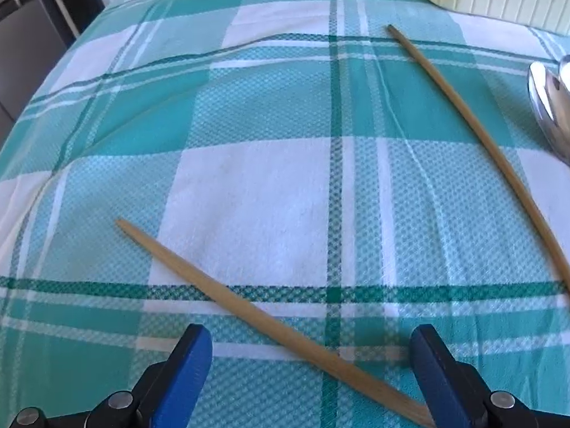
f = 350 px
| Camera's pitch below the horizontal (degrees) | 58° |
